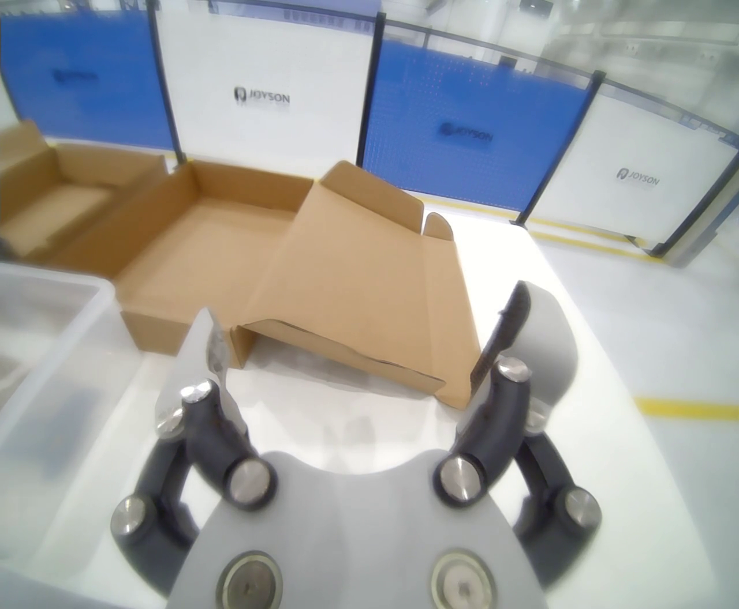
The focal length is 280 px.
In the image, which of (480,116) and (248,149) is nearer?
(480,116)

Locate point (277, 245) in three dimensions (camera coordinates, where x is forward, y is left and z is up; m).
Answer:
(0.429, 0.126, 0.075)

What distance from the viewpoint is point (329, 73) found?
186.1 cm

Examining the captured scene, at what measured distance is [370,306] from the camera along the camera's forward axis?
33.0 centimetres

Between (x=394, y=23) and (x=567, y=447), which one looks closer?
(x=567, y=447)

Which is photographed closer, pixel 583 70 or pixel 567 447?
pixel 567 447

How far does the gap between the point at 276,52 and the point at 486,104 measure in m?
1.508

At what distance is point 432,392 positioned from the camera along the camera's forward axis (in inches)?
10.73

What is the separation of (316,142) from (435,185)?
3.449 feet

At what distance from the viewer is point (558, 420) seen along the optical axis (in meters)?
0.294

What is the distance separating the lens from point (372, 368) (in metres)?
0.251

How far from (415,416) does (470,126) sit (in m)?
2.361

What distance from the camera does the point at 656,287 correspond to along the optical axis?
218.5cm

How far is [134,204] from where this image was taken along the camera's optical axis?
362 millimetres

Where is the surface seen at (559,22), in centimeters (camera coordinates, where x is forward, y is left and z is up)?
(157.8, -129.8, 174.9)

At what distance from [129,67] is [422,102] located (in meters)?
2.146

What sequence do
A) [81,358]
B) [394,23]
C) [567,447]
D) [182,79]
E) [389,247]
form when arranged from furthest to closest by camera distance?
[182,79] > [394,23] > [389,247] > [567,447] > [81,358]

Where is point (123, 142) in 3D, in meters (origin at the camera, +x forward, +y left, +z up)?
(2.261, 2.008, 1.309)

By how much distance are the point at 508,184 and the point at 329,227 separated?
250.6cm

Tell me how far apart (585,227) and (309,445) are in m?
3.398

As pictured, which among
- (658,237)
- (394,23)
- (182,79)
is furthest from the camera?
(658,237)

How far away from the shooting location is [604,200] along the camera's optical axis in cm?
239.6

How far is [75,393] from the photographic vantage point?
0.193 metres
